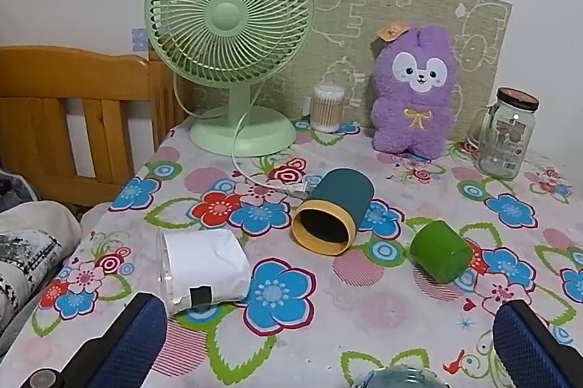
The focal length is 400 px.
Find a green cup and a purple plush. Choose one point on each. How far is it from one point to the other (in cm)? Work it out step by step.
Green cup: pixel (439, 251), depth ≈ 37.6 cm
Purple plush: pixel (414, 96), depth ≈ 60.4 cm
Gap across the image ≈ 20.7 cm
Depth gap = 60.4 - 37.6 = 22.8 cm
Straight-line distance = sqrt(gap across the image^2 + depth gap^2) = sqrt(20.7^2 + 22.8^2) = 30.8 cm
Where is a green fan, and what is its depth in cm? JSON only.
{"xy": [231, 38], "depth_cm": 45.1}
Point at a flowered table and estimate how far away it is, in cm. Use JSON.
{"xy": [388, 314], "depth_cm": 35.2}
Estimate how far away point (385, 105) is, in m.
0.628
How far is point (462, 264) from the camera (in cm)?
38.7
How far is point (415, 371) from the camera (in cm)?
22.2
